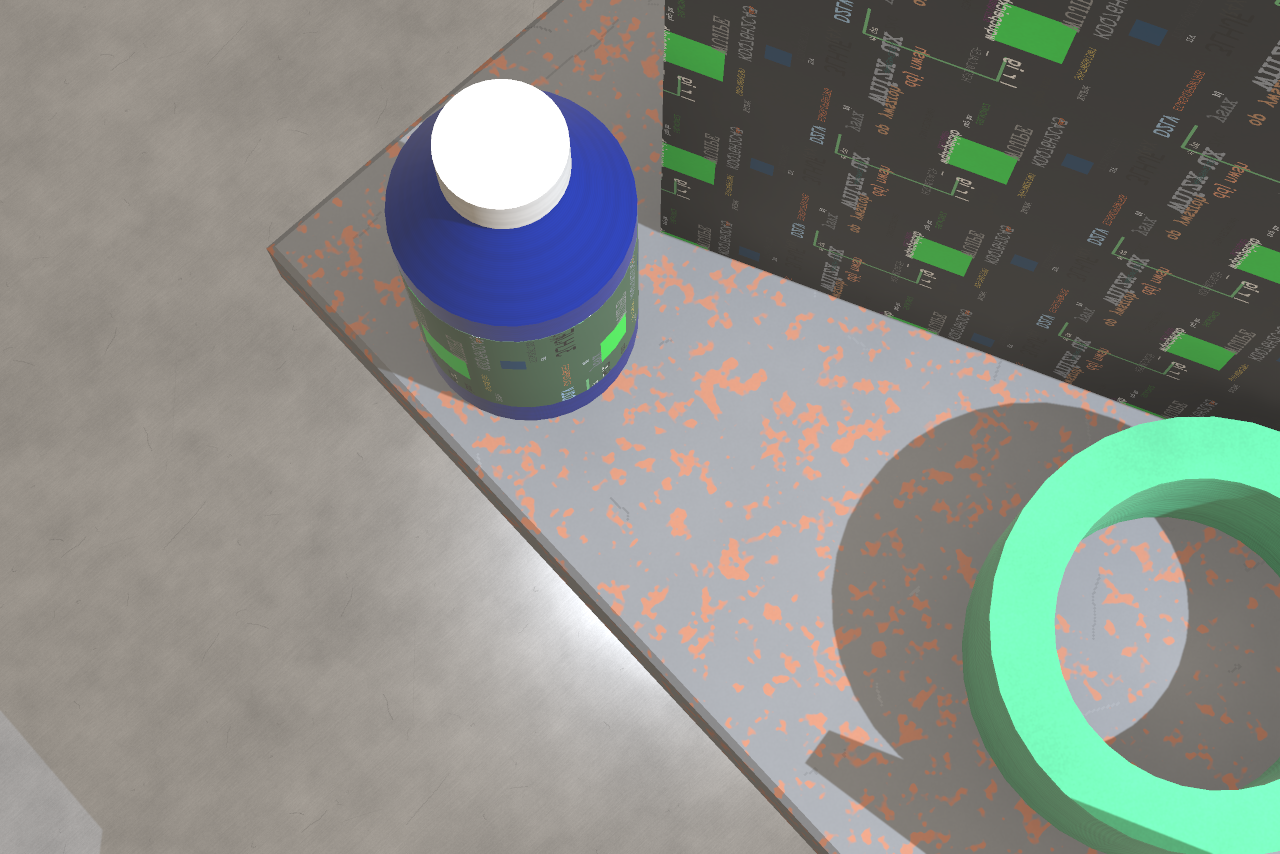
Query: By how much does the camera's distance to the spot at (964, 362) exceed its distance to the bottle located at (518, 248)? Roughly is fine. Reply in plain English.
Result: About 11 centimetres.
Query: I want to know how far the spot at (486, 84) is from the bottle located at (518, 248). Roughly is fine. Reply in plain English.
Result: Somewhere around 4 centimetres.
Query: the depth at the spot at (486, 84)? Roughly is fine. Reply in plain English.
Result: Maybe 48 centimetres.
